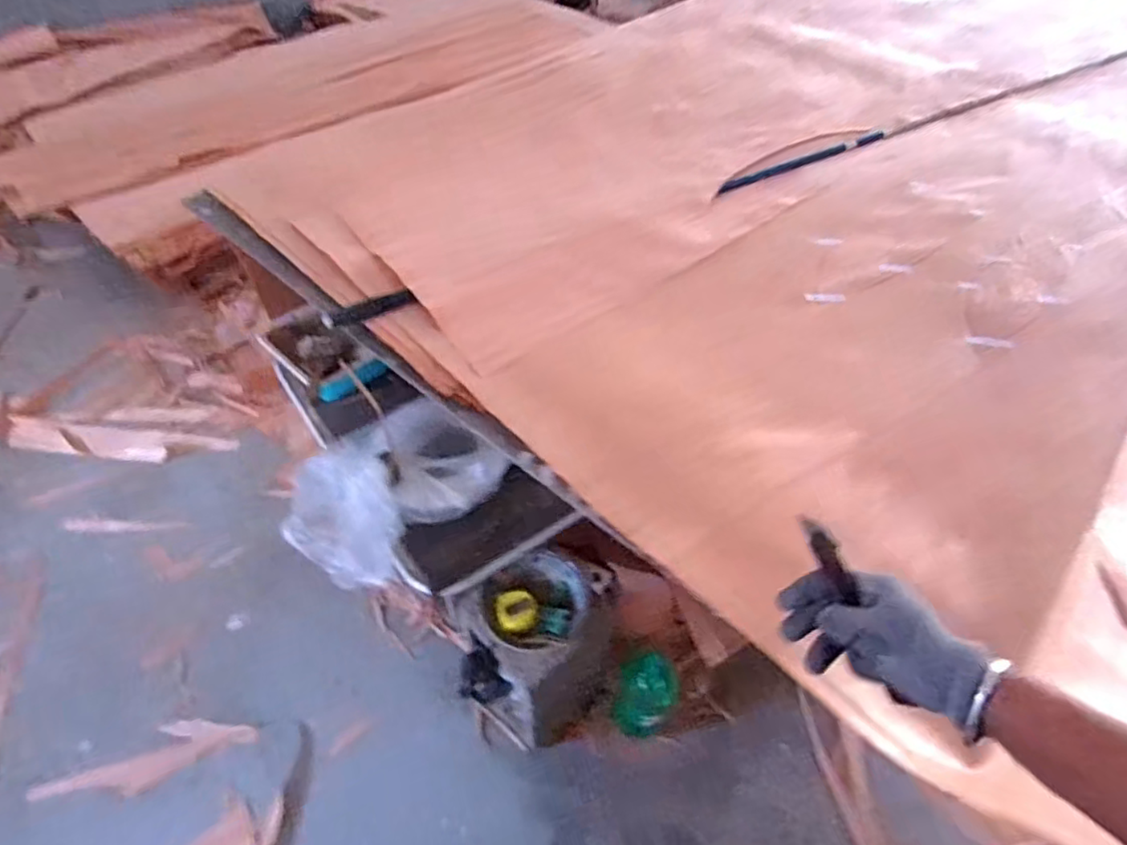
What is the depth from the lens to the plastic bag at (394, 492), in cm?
81.1
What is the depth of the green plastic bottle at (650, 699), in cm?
116.9
